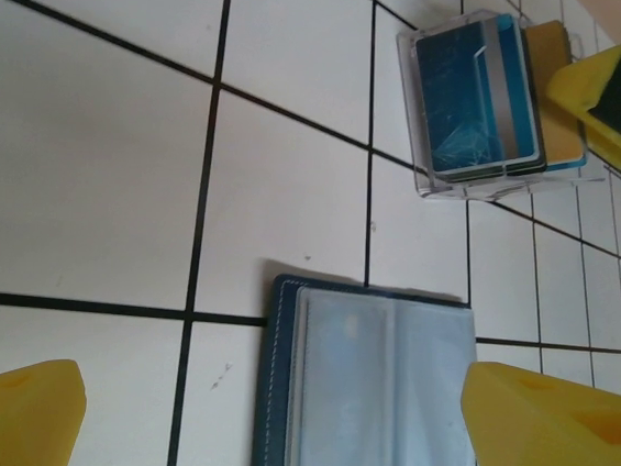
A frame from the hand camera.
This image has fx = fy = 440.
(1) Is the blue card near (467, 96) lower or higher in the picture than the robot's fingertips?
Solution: higher
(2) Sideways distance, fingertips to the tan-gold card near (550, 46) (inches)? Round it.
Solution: 6 in to the right
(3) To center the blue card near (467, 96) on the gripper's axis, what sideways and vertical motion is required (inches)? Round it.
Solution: 5 in to the right / 1 in up
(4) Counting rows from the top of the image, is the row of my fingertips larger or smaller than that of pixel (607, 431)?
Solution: smaller
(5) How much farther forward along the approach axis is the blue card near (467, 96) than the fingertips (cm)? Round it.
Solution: 20 cm
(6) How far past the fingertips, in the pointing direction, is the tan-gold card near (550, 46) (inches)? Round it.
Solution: 8 in
